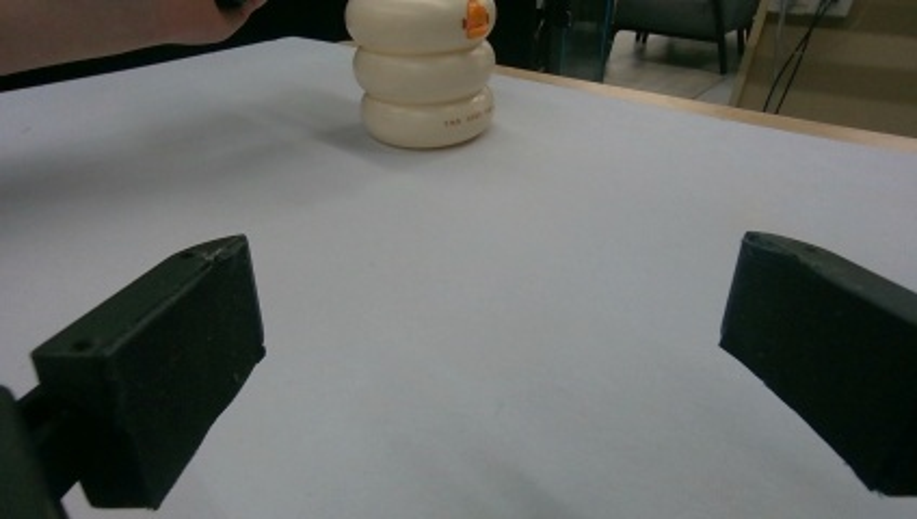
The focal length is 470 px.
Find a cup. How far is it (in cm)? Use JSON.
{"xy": [427, 83], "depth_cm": 31.0}
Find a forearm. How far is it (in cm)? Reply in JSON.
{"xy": [98, 33], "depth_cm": 27.4}
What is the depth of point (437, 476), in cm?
14.4
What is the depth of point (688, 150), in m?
0.330
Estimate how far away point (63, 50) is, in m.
0.272
